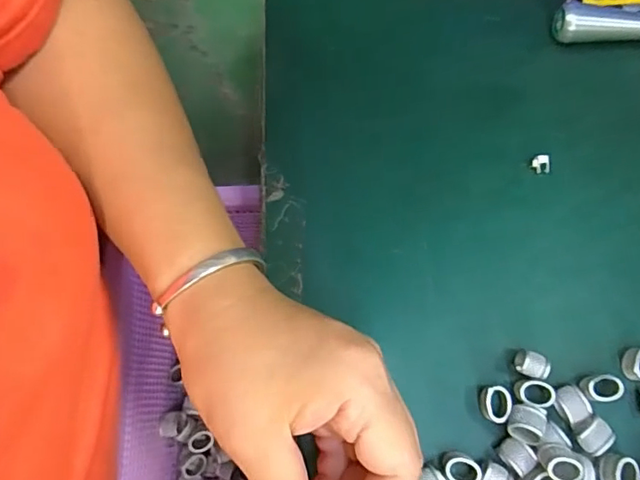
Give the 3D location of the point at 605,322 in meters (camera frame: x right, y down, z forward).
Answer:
(0.149, 0.043, 0.270)

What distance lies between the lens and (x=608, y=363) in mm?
265

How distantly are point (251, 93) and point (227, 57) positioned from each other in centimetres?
9.9

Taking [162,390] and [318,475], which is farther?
[162,390]

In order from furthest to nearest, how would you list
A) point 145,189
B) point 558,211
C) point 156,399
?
point 156,399
point 558,211
point 145,189

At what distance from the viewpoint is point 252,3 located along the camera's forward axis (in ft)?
3.774

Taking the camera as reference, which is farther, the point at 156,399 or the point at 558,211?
the point at 156,399

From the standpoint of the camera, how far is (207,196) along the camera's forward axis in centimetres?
22.7

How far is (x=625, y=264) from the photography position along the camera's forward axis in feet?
0.909

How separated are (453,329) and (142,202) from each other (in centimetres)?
16.6

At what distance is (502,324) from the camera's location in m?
0.272

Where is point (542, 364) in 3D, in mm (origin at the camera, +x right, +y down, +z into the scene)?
(108, 60, 252)

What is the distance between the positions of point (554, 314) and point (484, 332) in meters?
0.039

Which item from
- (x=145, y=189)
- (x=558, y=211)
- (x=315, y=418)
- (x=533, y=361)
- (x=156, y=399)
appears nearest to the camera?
(x=315, y=418)

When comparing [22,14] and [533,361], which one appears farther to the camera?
[533,361]

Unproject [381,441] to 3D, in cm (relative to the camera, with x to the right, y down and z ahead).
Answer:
(2.1, 7.0, 18.2)

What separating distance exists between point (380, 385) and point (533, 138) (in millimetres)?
184

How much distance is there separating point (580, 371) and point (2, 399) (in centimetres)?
25.4

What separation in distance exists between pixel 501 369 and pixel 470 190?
9.7cm

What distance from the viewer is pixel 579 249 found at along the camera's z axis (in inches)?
10.98

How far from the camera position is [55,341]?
7.67 inches

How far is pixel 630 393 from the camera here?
0.259 metres

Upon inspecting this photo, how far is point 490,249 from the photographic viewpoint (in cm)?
28.1
